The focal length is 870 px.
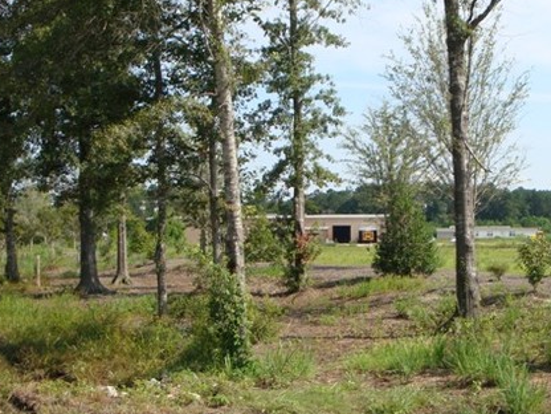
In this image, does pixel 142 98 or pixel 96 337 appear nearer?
pixel 96 337

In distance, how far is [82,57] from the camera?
51.7ft

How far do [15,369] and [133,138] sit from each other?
5.02m

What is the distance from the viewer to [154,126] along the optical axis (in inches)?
647

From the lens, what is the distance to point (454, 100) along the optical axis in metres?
14.4

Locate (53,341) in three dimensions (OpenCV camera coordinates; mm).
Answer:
(-3722, 2264, 15094)

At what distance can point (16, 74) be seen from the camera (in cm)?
1590

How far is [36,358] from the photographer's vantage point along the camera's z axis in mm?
14360

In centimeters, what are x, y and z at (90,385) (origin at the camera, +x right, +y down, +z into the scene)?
(-246, 238, 1193)

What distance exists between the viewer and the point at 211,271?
13.0m

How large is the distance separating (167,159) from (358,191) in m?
23.4

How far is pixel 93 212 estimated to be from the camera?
25.7 metres

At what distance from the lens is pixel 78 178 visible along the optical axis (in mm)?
23769

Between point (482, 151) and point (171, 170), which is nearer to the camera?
point (171, 170)

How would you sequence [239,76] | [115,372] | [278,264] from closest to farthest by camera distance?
[115,372] < [239,76] < [278,264]

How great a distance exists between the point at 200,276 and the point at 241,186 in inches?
125

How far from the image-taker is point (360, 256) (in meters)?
47.6

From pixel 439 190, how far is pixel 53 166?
1468 centimetres

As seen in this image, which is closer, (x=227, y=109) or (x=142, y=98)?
(x=227, y=109)

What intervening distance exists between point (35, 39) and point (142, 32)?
185cm

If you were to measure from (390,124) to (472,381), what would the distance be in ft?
85.2

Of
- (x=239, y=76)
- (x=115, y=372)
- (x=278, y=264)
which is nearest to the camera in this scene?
(x=115, y=372)

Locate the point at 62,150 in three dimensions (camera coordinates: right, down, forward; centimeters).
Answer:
(-568, -152, 2389)
